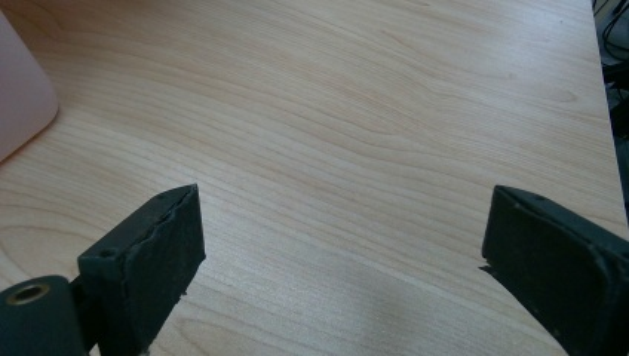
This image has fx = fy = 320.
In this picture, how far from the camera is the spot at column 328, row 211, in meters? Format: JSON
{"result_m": 0.154}

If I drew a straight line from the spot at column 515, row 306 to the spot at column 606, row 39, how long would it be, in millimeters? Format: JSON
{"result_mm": 1710}

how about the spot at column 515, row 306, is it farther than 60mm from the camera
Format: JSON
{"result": true}

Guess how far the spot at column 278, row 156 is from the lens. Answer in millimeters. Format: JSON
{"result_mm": 169}

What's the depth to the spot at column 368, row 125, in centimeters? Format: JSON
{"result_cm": 18.6}

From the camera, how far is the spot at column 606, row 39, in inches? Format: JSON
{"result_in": 51.1}

